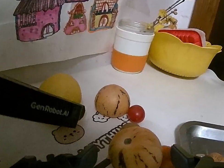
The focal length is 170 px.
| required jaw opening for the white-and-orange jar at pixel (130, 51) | 7.6 cm |
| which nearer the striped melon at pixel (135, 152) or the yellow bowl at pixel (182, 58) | the striped melon |
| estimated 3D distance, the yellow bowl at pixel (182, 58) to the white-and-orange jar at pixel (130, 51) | 11.8 cm |
